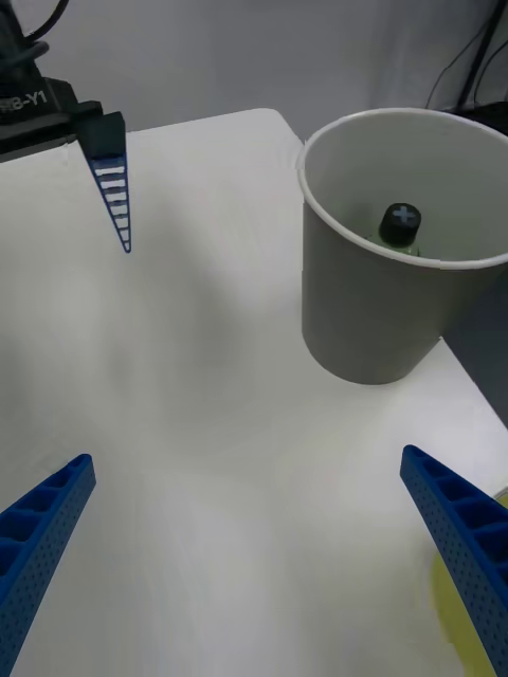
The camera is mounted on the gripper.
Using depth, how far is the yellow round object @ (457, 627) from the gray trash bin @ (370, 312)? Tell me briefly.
Looks like 278 mm.

